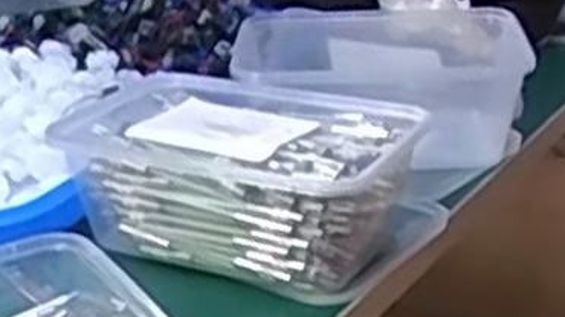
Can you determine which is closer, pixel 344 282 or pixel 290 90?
pixel 344 282

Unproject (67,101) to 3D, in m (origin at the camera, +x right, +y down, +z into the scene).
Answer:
(-0.127, -0.034, 0.669)

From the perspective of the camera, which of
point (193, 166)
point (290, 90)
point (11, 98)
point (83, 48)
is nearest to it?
point (193, 166)

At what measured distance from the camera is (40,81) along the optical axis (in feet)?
2.260

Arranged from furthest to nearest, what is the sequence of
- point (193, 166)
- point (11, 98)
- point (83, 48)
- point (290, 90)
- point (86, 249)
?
1. point (83, 48)
2. point (11, 98)
3. point (290, 90)
4. point (193, 166)
5. point (86, 249)

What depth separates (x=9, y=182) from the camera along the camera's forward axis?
0.626 m

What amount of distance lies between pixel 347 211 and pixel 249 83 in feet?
0.441

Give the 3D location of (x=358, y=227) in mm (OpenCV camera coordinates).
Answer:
(35, 32, 522)

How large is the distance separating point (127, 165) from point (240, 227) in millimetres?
62

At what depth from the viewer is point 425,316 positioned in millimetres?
1462

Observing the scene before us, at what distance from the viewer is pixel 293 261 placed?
52.0cm

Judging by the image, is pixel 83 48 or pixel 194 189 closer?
pixel 194 189

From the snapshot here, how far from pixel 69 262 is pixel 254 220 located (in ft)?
0.308

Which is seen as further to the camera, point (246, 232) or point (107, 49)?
point (107, 49)

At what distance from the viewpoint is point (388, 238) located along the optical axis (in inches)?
22.24

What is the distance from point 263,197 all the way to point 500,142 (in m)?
0.207

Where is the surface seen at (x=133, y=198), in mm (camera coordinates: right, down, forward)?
(-72, 19, 546)

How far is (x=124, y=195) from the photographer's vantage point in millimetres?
548

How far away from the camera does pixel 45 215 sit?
0.565m

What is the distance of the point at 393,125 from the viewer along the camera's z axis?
563 millimetres

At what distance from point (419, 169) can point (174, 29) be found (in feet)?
0.684

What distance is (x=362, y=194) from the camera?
1.662 ft

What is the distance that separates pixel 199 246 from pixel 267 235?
0.041 metres
